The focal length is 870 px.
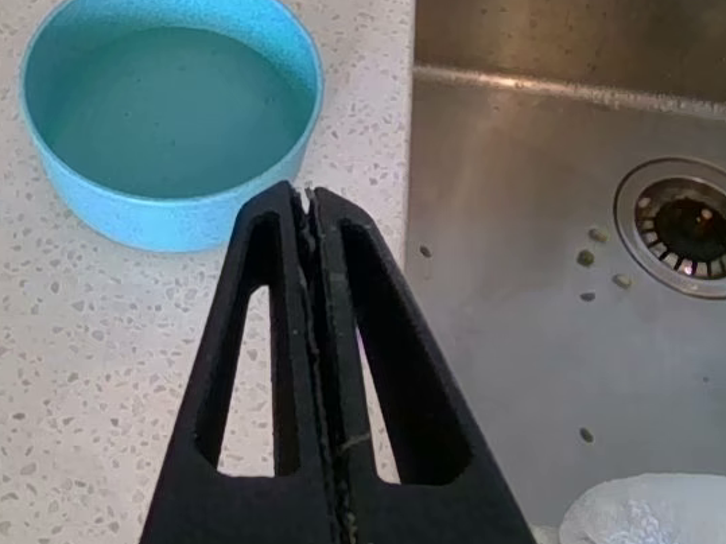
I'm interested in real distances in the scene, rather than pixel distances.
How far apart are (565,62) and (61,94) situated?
365mm

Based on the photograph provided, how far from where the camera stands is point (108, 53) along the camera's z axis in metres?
0.359

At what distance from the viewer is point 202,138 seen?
1.158 ft

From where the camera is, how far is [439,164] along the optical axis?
0.571 m

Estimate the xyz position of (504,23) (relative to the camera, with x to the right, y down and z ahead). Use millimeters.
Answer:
(87, -158, 571)

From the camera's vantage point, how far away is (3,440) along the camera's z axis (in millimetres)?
295

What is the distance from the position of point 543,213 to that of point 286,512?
1.670ft

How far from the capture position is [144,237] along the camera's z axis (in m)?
0.324

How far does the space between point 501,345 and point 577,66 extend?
204 mm

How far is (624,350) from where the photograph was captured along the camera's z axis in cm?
53.2

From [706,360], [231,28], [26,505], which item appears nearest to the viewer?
[26,505]

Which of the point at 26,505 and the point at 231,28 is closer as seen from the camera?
the point at 26,505

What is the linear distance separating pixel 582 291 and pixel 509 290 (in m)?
0.044

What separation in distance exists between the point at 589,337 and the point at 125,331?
0.302 meters

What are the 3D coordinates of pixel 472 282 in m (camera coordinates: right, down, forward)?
(0.063, 0.006, 0.536)

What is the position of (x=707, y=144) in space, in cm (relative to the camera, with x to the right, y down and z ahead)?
(22.3, -8.4, 61.4)

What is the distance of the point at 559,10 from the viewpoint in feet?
1.849

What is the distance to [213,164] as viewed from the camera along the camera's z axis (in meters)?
0.349

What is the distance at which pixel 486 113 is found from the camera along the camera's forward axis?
1.972 feet

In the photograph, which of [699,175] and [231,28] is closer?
[231,28]

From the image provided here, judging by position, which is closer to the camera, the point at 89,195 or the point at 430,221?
the point at 89,195

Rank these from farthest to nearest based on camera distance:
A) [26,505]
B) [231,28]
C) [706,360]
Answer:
[706,360]
[231,28]
[26,505]

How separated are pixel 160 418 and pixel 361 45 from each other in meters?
0.200
